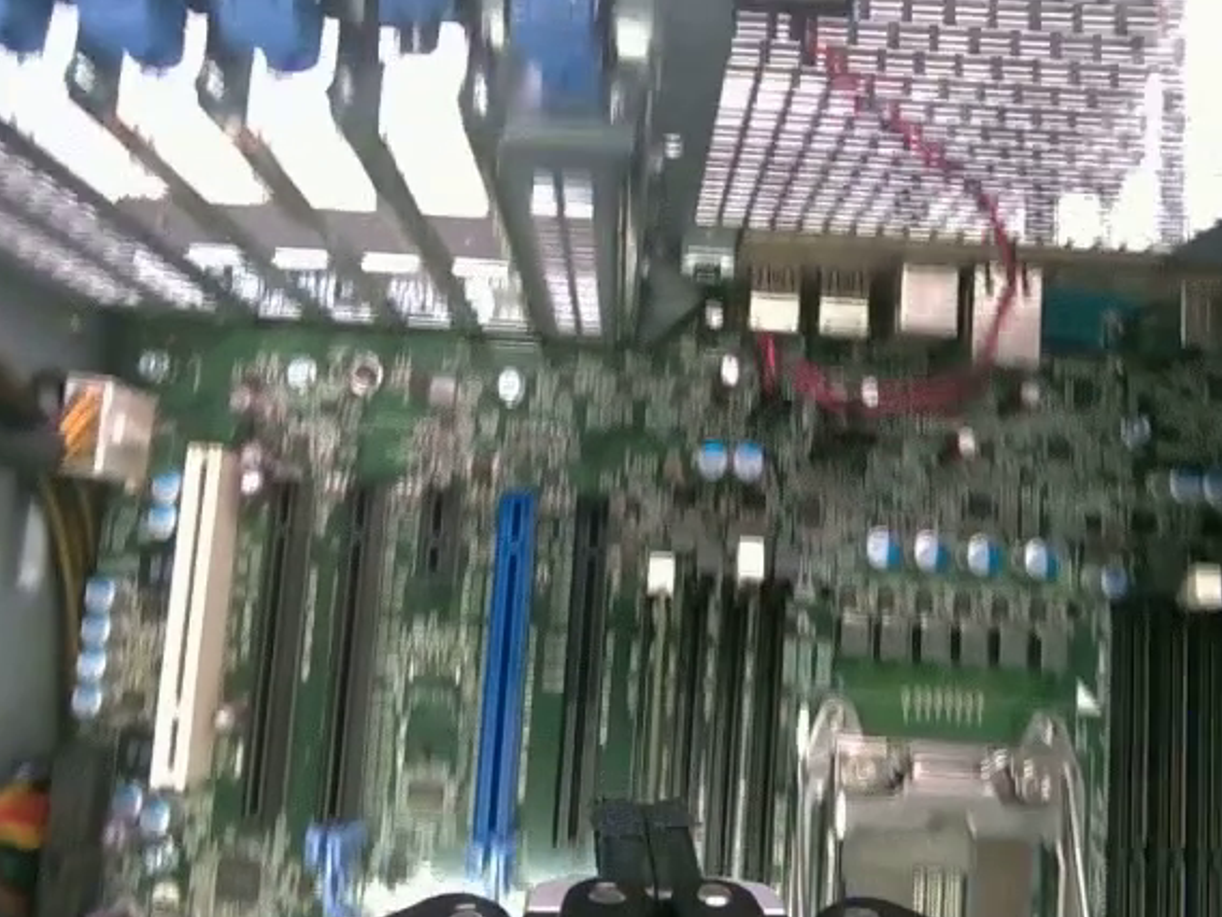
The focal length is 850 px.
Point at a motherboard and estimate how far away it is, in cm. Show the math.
Position in the image: (437, 590)
Edge pixels: (82, 655), (1114, 617)
Apparent span = sqrt((1114 - 82)**2 + (655 - 617)**2) = 1033 px
Real span ~ 27.4 cm
Distance = focal length * real span / apparent span = 850 * 27.4 / 1033 = 22.5 cm
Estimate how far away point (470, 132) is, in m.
0.130
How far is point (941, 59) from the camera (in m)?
0.132
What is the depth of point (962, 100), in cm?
14.3
